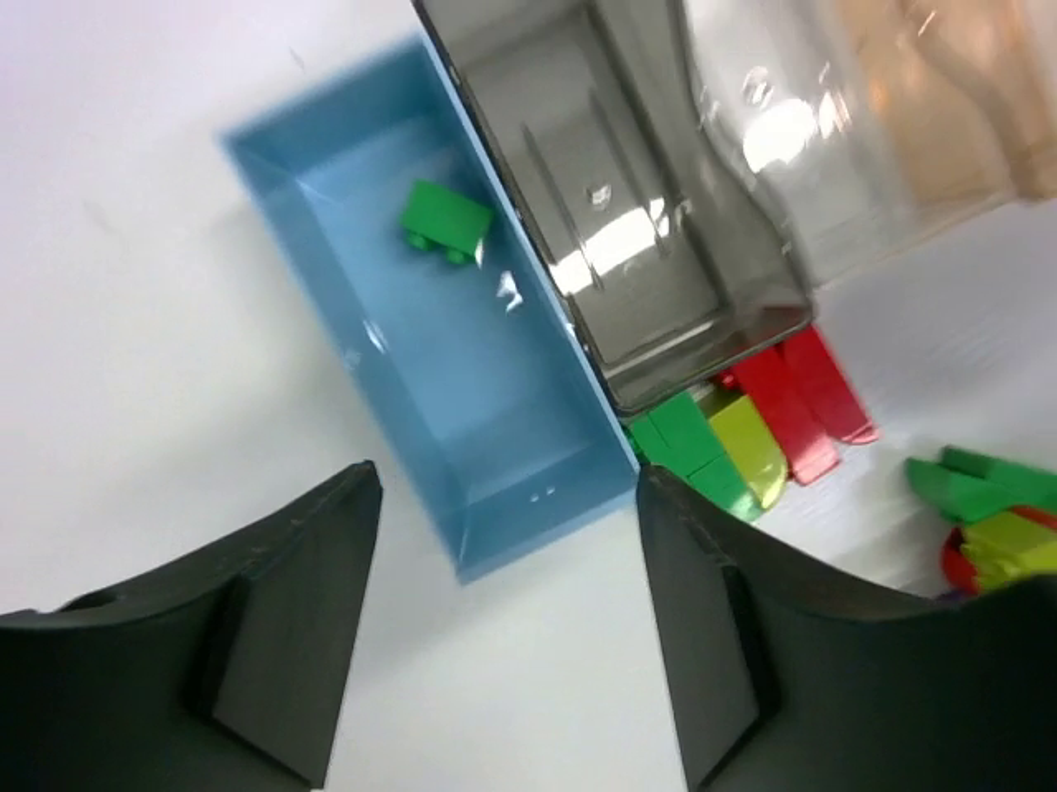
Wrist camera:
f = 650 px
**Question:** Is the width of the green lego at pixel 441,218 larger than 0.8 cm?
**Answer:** Yes

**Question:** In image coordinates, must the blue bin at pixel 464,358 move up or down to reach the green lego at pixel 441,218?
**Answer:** Up

